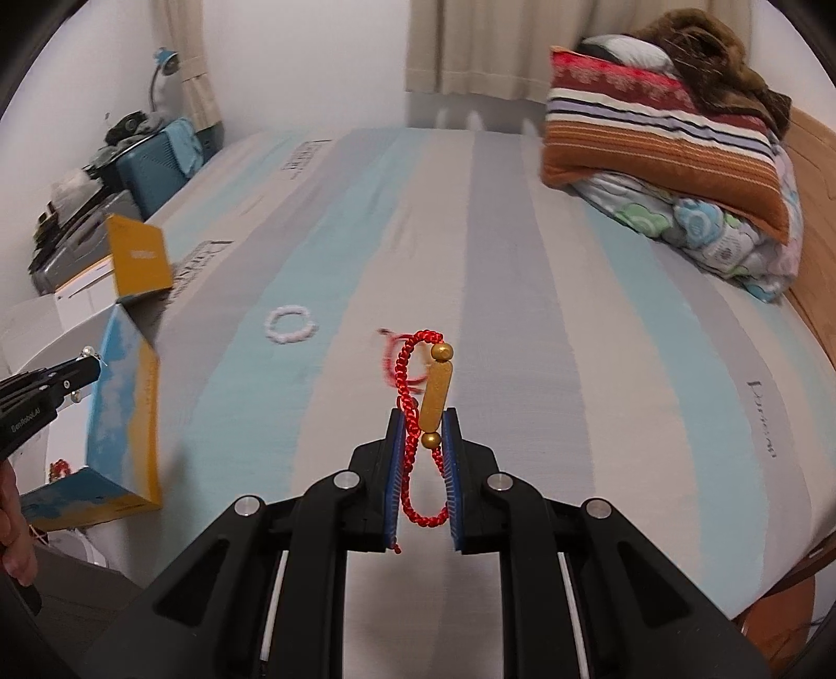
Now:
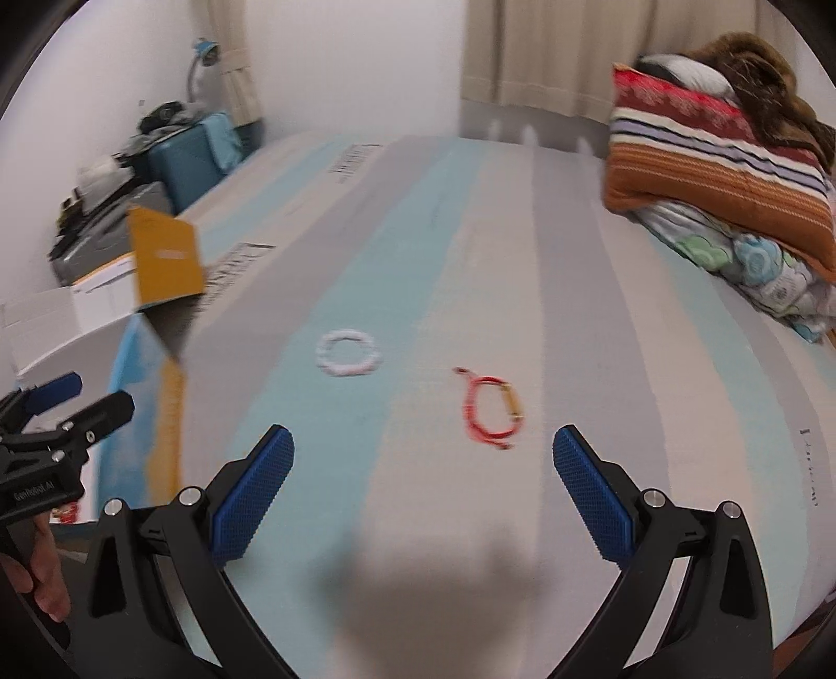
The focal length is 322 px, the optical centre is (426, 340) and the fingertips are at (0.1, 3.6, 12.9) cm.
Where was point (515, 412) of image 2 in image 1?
[429, 362]
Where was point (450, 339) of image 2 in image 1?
[377, 307]
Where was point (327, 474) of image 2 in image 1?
[270, 422]
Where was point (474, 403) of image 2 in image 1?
[392, 356]
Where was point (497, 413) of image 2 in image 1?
[413, 364]
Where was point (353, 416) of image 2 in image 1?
[293, 374]
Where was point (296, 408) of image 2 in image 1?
[247, 372]
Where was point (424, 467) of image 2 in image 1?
[348, 410]
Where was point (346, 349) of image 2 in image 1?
[289, 321]
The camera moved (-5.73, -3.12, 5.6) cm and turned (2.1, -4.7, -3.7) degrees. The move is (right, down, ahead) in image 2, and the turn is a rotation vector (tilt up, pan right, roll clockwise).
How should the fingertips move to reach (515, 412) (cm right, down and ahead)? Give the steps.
In image 1: (429, 362)
Lens distortion: too large to triangulate
Depth by eye ~ 30.2 cm
Right of the camera ~ 8.7 cm
Down from the camera ~ 7.1 cm
Offset = (right, down, depth) - fingertips = (8.7, 7.1, 30.2) - (0.1, 3.6, 12.9) = (8.6, 3.5, 17.3) cm
If I closed now, would that point be between the fingertips? no
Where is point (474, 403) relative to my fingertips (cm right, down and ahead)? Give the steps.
In image 1: (392, 356)
Lens distortion: small
Without the rotation = (392, 356) rotated by (-2.1, 4.7, 3.7) degrees = (417, 366)
Parallax in x = 417 - 474 = -57 px
Pixels from centre = 417 - 426 = -9 px
Depth = (focal length * move right - pixels from centre * move ahead) / parallax = (322 * (-5.73) - (-9) * 5.6) / (-57) = (-1845.06 - (-50.4)) / (-57) = -1794.66 / (-57) = 31.5 cm
Right of the camera = (x - centre x) * depth / focal length = (474 - 426) * 31.5 / 322 = 4.7 cm
Down from the camera = (y - centre y) * depth / focal length = (403 - 340) * 31.5 / 322 = 6.2 cm
Offset = (right, down, depth) - fingertips = (4.7, 6.2, 31.5) - (0.1, 3.6, 12.9) = (4.6, 2.6, 18.6) cm
If I closed now, would that point be between the fingertips? no
